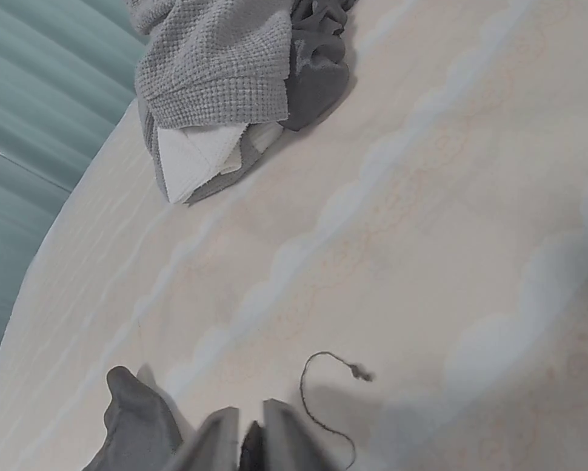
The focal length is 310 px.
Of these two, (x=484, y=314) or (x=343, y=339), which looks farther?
(x=343, y=339)

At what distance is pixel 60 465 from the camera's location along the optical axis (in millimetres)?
183

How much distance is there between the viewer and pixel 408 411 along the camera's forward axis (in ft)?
0.27

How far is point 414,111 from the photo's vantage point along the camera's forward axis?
0.425 feet

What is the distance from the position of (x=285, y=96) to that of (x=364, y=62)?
0.06 meters

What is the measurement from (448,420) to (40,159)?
1648mm

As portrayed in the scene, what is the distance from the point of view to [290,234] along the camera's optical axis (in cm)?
14.4

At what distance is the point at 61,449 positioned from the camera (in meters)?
0.19

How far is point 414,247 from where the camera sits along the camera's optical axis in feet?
0.34

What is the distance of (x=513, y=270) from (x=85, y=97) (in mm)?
1493

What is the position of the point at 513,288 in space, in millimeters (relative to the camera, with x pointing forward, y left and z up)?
(79, -61, -14)

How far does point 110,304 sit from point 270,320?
197 millimetres

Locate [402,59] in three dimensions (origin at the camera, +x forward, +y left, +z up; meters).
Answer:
(0.149, -0.058, 0.090)

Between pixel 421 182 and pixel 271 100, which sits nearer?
pixel 421 182

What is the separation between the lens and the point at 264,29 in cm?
14.9

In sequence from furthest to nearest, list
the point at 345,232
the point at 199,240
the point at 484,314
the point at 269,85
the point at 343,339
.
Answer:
the point at 199,240, the point at 269,85, the point at 345,232, the point at 343,339, the point at 484,314

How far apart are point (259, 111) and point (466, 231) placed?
105mm

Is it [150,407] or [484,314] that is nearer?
[484,314]

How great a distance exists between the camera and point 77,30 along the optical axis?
91.5cm

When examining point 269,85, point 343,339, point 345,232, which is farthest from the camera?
point 269,85

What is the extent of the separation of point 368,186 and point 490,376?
0.268 ft

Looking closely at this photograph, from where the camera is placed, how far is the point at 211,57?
0.443ft

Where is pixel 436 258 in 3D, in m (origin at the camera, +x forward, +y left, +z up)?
(0.097, -0.046, -0.007)
